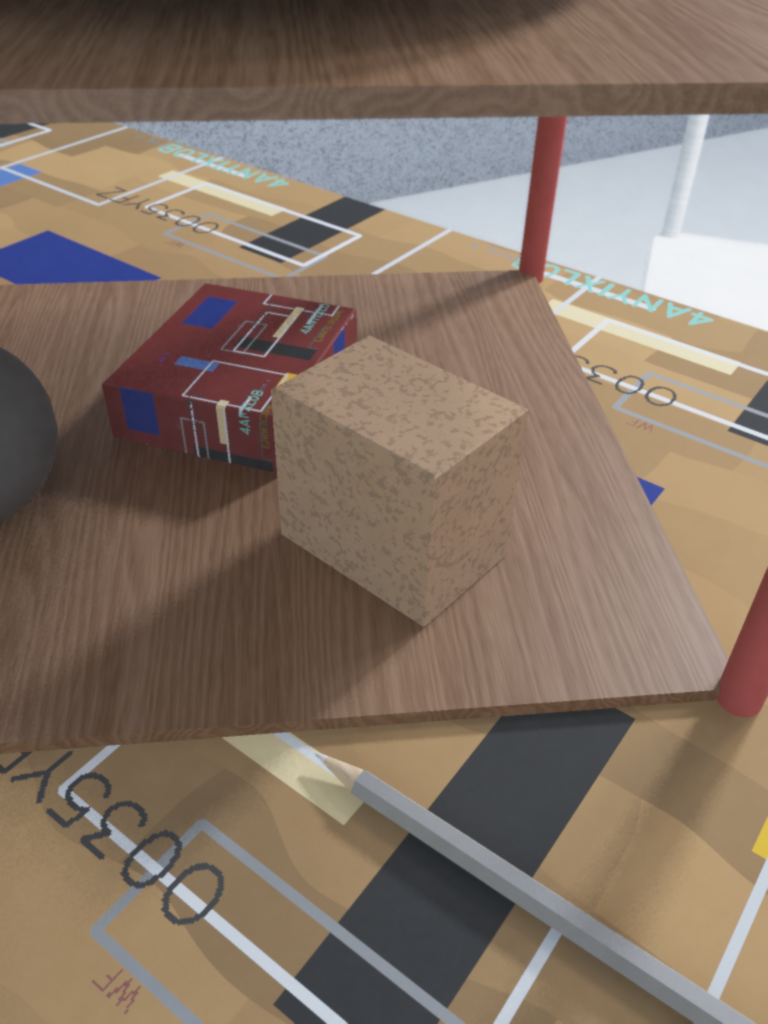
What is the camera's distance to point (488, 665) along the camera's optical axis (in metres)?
0.273

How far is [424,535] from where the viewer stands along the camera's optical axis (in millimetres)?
259

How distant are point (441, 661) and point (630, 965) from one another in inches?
3.87

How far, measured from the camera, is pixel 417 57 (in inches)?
6.30

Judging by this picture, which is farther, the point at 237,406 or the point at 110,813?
the point at 237,406

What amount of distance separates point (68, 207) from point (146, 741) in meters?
0.400

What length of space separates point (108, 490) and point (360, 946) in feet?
0.624

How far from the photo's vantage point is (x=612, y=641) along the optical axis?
0.923 ft

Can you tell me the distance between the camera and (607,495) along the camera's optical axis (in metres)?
0.336

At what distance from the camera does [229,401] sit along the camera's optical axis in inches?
13.04

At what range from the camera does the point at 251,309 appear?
38.5 centimetres

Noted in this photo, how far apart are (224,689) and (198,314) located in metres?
0.183

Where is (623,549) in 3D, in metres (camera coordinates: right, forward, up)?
(0.084, 0.314, -0.013)

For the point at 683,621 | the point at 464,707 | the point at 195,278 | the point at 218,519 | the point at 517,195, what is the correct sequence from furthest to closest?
the point at 517,195
the point at 195,278
the point at 218,519
the point at 683,621
the point at 464,707

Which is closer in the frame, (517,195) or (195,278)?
(195,278)

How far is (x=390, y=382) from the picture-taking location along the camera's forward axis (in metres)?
0.278

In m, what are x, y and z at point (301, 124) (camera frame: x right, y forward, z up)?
(-0.227, 2.446, 1.064)

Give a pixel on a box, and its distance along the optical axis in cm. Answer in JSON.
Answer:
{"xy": [397, 473], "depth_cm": 25.3}
